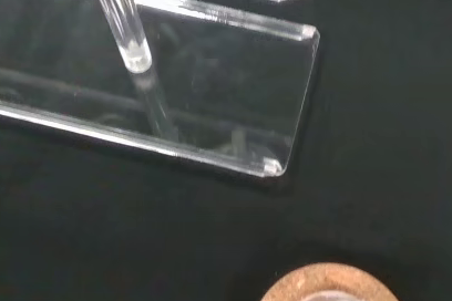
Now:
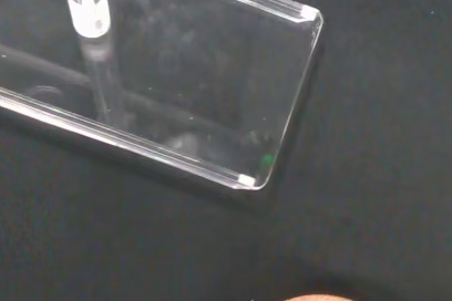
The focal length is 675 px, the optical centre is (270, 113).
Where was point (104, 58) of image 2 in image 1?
[151, 86]
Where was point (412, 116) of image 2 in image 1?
[400, 111]
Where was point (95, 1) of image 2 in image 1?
[138, 44]
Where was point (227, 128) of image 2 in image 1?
[249, 134]
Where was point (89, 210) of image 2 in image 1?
[147, 206]
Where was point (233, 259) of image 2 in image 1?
[260, 236]
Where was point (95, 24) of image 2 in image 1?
[141, 62]
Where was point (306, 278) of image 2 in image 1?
[319, 247]
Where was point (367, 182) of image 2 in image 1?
[365, 167]
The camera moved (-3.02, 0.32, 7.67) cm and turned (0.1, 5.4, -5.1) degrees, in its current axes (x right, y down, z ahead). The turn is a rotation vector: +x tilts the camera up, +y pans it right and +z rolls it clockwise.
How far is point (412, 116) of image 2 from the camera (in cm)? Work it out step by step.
Same point in image 1: (400, 111)
Lens distortion: small
Without the rotation = (400, 111) rotated by (-0.1, -5.4, 5.1) degrees = (335, 121)
Shift in x = 335 - 412 = -77 px
Pixels from centre = 335 - 270 = 65 px
Depth = (focal length * move right - pixels from centre * move ahead) / shift = (675 * (-3.02) - 65 * 7.67) / (-77) = (-2038.5 - 498.55) / (-77) = -2537.05 / (-77) = 32.9 cm
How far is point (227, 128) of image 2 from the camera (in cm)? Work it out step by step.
Same point in image 1: (249, 134)
Lens distortion: small
Without the rotation = (249, 134) rotated by (-0.1, -5.4, 5.1) degrees = (183, 131)
Shift in x = 183 - 227 = -44 px
Pixels from centre = 183 - 270 = -87 px
Depth = (focal length * move right - pixels from centre * move ahead) / shift = (675 * (-3.02) - (-87) * 7.67) / (-44) = (-2038.5 - (-667.29)) / (-44) = -1371.21 / (-44) = 31.2 cm
